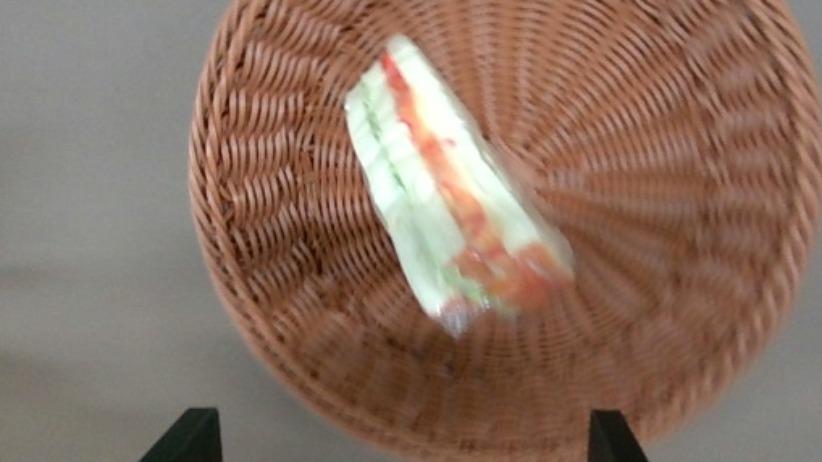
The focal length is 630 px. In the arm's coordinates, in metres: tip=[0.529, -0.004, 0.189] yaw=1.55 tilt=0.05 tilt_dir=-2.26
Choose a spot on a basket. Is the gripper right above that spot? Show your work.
Basket: at (711, 67)
Going straight down, the gripper lands at: (447, 267)
Gap right in the image ≈ 0.131 m
Gap up in the image ≈ 0.106 m
Image right, in the arm's axes = (cos(yaw), sin(yaw)) = (cos(1.55), sin(1.55)) = (0.021, 1.000)
Image up, in the arm's axes = (-sin(yaw), cos(yaw)) = (-1.000, 0.021)
Move = gap right × image right + gap up × image up = 0.131 × (0.021, 1.000) + 0.106 × (-1.000, 0.021) = (-0.103, 0.133) m
Goal = tip + move = (0.529, -0.004) + (-0.103, 0.133) = (0.426, 0.129) m
Distance to move = √((-0.103)² + 0.133²) = 0.168 m
Lined up (within 0.02 m)? 0.168 ≥ 0.02, so no
